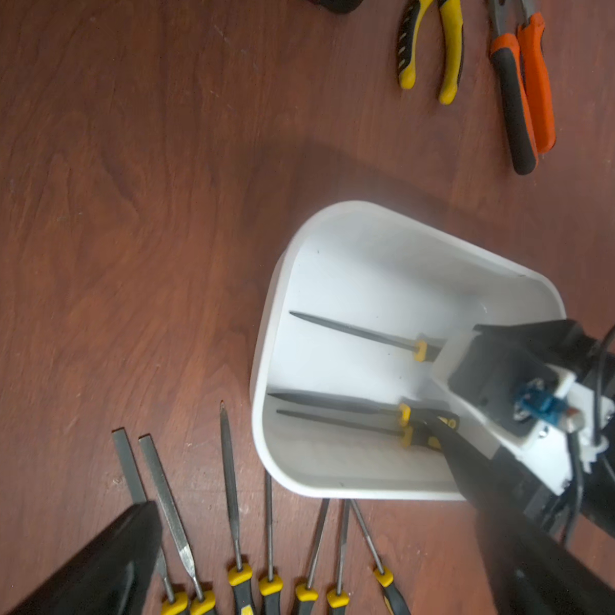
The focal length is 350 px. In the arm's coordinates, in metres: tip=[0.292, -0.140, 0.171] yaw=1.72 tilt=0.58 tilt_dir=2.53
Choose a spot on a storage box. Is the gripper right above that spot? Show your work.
Storage box: at (279, 298)
Where the gripper would land: (227, 380)
Offset right in the image ≈ 0.017 m
Offset up in the image ≈ 0.054 m
Image right, in the arm's axes = (cos(yaw), sin(yaw)) = (cos(1.72), sin(1.72)) = (-0.149, 0.989)
Image up, in the arm's axes = (-sin(yaw), cos(yaw)) = (-0.989, -0.149)
Move = offset right * image right + offset up * image up = 0.017 * (-0.149, 0.989) + 0.054 * (-0.989, -0.149) = (-0.056, 0.009) m
New position = tip + move = (0.292, -0.140) + (-0.056, 0.009) = (0.236, -0.131) m
Distance to move = sqrt((-0.056)^2 + 0.009^2) = 0.057 m
Lined up (within 0.02 m)? 0.057 >= 0.02, so no
